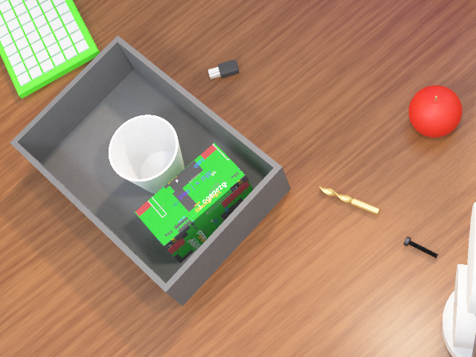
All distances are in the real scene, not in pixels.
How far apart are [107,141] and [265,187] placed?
26.2cm

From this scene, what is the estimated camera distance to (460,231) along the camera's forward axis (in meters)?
0.94

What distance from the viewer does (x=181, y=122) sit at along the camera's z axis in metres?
1.06

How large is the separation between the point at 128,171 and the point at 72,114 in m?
0.13

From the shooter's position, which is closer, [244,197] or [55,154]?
[244,197]

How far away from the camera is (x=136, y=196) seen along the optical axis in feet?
3.40

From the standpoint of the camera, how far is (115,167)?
965 millimetres

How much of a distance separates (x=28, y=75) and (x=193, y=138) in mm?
268

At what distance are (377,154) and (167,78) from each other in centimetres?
28.4

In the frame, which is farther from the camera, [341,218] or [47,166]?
[47,166]

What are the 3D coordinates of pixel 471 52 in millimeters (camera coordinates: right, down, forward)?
(303, -163, 1018)

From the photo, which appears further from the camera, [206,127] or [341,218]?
[206,127]

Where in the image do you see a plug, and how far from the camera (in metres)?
[224,70], 1.067 metres

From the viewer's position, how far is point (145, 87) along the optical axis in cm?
109.4

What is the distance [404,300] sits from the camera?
921mm

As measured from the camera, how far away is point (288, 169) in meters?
1.01

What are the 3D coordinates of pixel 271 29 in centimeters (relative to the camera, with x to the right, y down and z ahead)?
(4.7, -20.7, 109.1)

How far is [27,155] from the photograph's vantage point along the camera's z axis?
1006 millimetres
